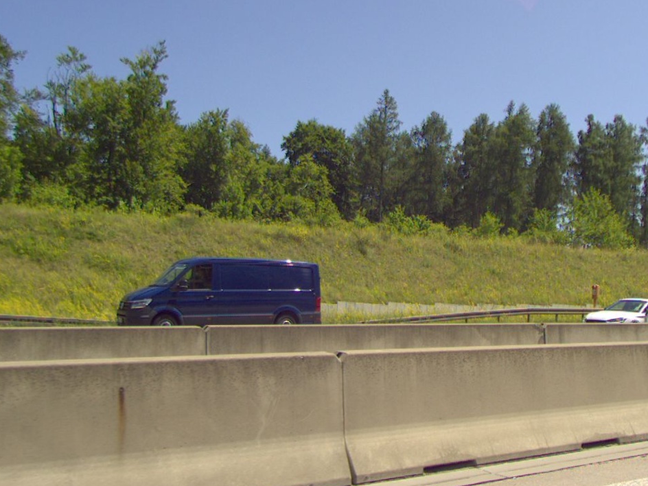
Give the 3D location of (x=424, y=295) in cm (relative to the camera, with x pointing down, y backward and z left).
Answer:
(269, -3572, -538)

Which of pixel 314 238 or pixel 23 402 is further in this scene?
pixel 314 238

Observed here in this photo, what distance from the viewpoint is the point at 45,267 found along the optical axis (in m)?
28.5

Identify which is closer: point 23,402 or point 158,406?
point 23,402

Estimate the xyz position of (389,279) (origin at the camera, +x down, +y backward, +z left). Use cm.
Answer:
(189, -3678, -363)

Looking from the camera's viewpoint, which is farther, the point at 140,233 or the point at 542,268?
the point at 542,268

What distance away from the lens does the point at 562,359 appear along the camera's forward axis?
682 centimetres

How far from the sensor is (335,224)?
43835mm

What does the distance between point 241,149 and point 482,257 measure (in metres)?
26.1

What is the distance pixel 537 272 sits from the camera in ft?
143

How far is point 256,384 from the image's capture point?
16.8 ft

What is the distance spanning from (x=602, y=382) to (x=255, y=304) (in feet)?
44.9

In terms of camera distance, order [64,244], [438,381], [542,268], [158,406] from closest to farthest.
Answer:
[158,406] < [438,381] < [64,244] < [542,268]

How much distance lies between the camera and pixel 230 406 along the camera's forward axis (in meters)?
5.00

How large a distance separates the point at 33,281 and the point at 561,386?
2490 centimetres

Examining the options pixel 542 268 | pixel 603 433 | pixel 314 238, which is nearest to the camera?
pixel 603 433

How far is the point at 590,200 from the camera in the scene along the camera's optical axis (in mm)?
56015

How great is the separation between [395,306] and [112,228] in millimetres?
14193

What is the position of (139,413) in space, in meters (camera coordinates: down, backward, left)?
(1.14, -4.68, 1.28)

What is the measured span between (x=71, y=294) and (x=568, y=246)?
3613cm

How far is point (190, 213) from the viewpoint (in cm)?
3622

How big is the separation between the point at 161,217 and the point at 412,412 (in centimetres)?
3059

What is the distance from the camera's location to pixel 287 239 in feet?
123
